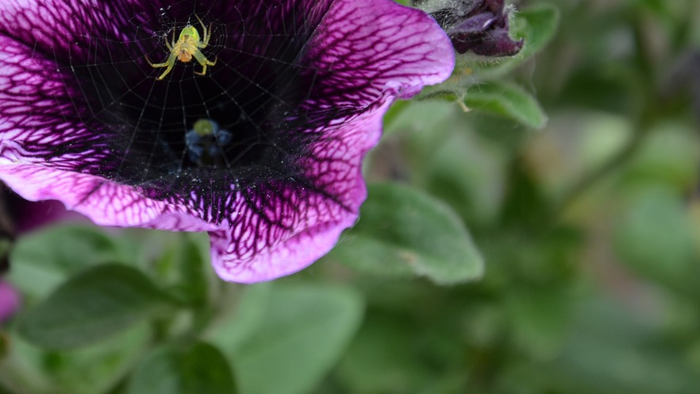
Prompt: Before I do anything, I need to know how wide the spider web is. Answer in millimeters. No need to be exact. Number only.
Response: 33

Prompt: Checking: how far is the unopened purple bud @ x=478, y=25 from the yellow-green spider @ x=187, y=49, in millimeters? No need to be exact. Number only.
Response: 38

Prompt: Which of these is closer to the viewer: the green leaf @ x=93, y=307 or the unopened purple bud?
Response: unopened purple bud

